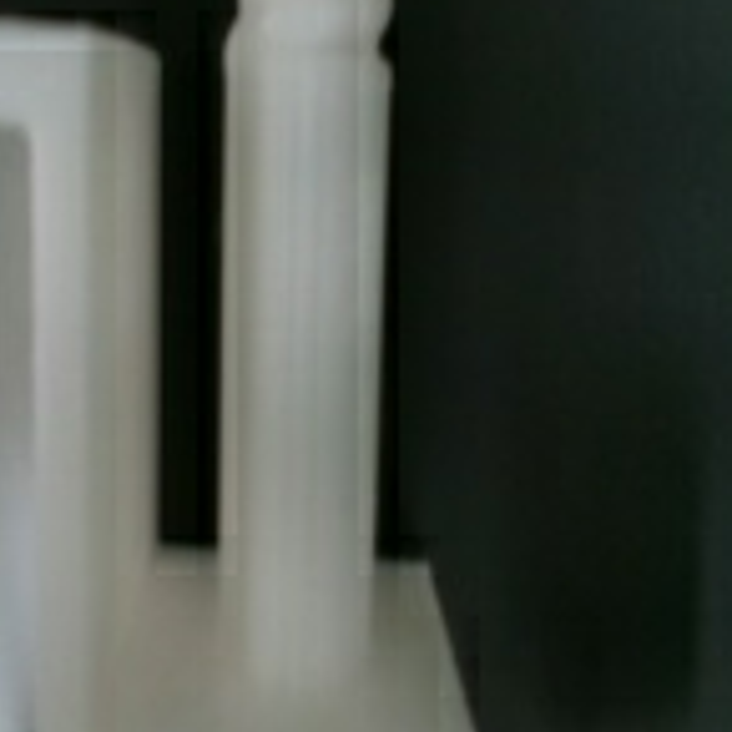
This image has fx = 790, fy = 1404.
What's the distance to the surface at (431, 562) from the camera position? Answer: 9.2 centimeters
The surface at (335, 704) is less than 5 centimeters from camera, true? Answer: no
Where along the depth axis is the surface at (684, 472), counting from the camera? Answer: 9.3 centimeters
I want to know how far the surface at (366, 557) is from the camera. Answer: 7.3 centimeters
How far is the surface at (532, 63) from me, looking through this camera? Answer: 8.7 centimeters
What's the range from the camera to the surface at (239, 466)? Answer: 7.2 centimeters
